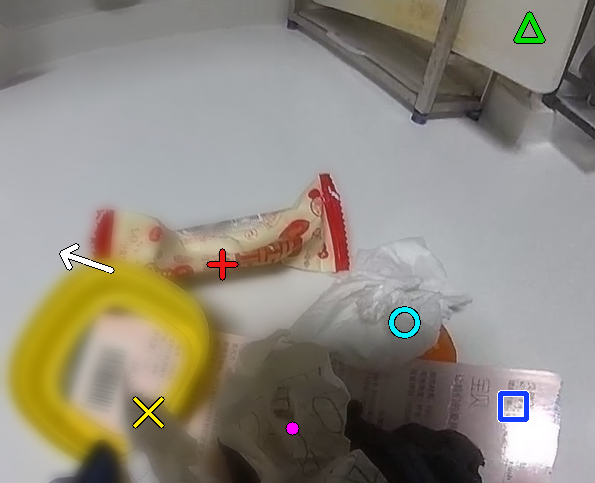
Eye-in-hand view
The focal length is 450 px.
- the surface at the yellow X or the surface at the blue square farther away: The surface at the blue square
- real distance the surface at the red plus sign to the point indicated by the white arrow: 3.5 in
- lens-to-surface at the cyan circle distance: 6.0 in
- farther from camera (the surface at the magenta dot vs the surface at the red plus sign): The surface at the red plus sign
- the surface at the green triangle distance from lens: 9.6 in
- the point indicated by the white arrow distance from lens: 8.0 in
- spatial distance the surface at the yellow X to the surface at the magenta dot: 1.3 in
